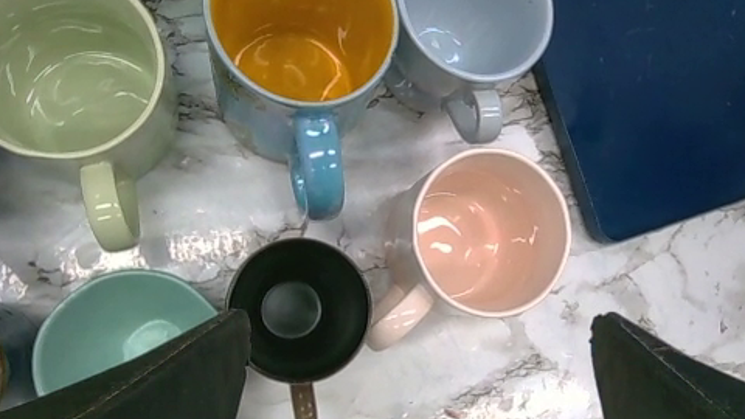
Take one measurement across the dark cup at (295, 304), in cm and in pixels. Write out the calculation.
Physical span ≈ 6.8 cm
Edge pixels: (257, 251), (342, 369)
Span in pixels = √((342 - 257)² + (369 - 251)²) = 145 px
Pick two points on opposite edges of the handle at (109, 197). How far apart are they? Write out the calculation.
Physical span ≈ 4.0 cm
Edge pixels: (105, 162), (117, 250)
Span in pixels = √((117 - 105)² + (250 - 162)²) = 89 px
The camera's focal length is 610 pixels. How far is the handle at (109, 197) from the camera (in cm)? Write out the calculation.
Distance from the camera = focal length · physical span / span in pixels = 610 · 4.0 / 89 = 27.4 cm
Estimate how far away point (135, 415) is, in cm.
9.6
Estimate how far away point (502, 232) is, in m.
0.381
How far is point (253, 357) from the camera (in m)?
0.282
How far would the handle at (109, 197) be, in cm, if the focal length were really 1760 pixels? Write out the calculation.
Distance from the camera = focal length · physical span / span in pixels = 1760 · 4.0 / 89 = 79.1 cm
